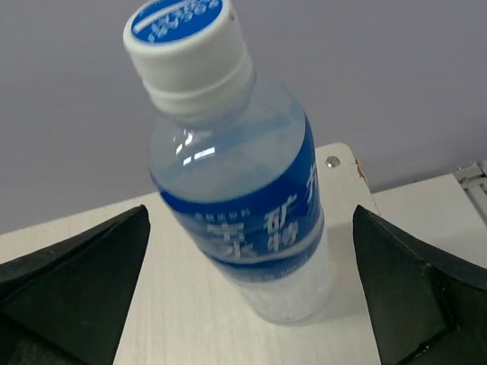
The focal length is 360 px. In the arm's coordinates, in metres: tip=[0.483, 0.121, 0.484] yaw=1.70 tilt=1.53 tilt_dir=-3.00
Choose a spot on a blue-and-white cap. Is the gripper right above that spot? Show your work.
Blue-and-white cap: pixel (185, 44)
Spot straight below the gripper: (249, 216)
Gap right in the image: about 0.006 m, after correcting for the viewing angle (in raw pixels, the point is left of the landing spot)
Gap up in the image: about -0.002 m
Image right, in the arm's axes = (cos(yaw), sin(yaw)) = (cos(1.70), sin(1.70)) = (-0.129, 0.992)
Image up, in the arm's axes = (-sin(yaw), cos(yaw)) = (-0.992, -0.129)
Move = gap right * image right + gap up * image up = 0.006 * (-0.129, 0.992) + (-0.002) * (-0.992, -0.129) = (0.001, 0.006) m
Goal = tip + move = (0.483, 0.121) + (0.001, 0.006) = (0.484, 0.127) m
Length of the move = sqrt(0.001^2 + 0.006^2) = 0.006 m
Lined up (within 0.02 m)? 0.006 < 0.02, so yes
